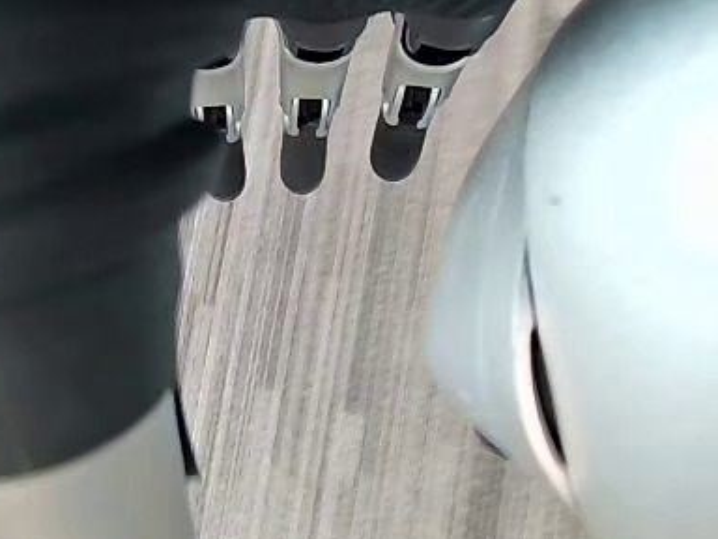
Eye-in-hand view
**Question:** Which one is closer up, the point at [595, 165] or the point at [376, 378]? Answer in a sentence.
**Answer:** The point at [595, 165] is nearer the lens.

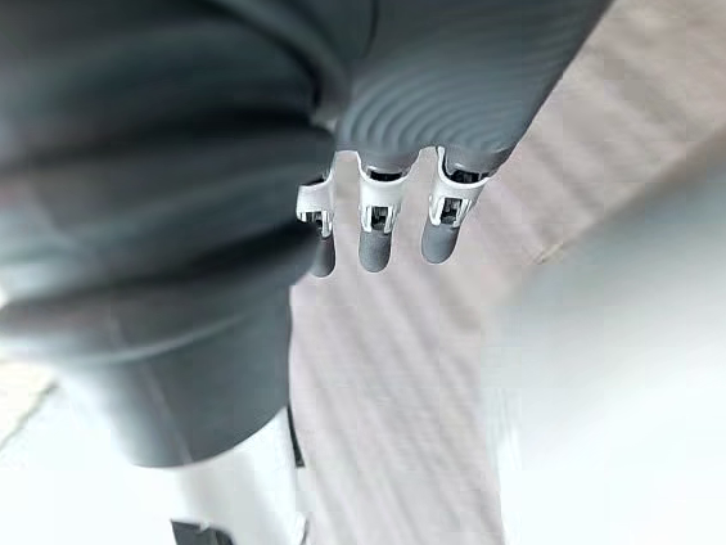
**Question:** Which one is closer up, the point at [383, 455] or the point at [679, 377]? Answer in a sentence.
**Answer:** The point at [679, 377] is nearer the lens.

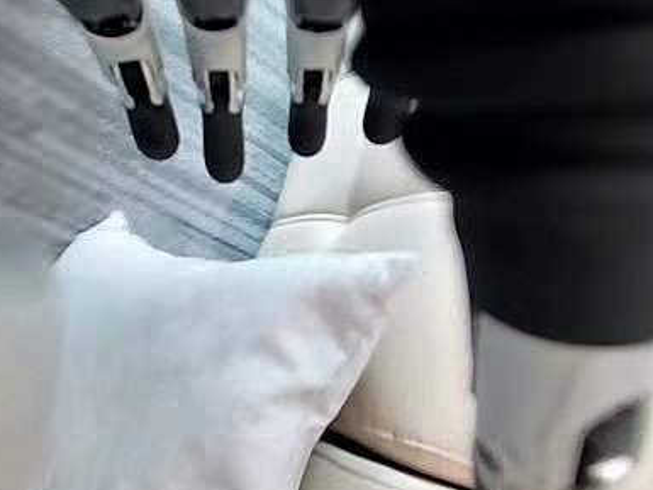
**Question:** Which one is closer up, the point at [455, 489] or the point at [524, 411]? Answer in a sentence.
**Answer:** The point at [524, 411] is nearer the lens.

